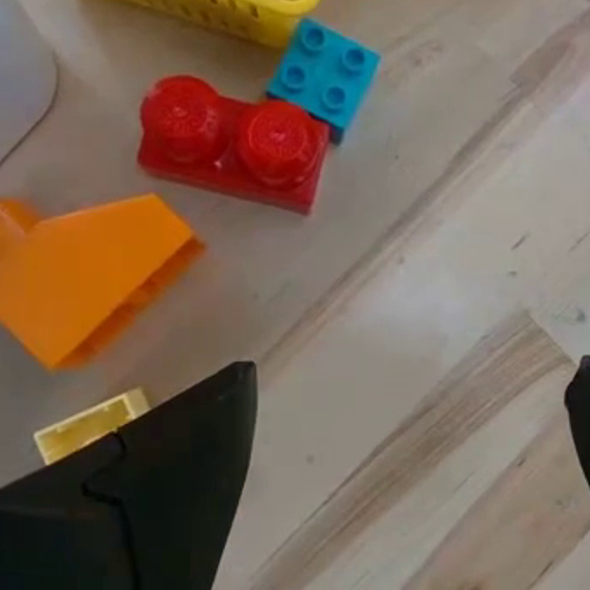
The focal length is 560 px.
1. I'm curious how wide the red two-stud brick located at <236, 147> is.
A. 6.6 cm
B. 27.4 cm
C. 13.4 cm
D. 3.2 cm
D
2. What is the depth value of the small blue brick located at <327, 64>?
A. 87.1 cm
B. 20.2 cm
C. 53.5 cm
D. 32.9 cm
B
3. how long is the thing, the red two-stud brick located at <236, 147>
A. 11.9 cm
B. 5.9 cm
B
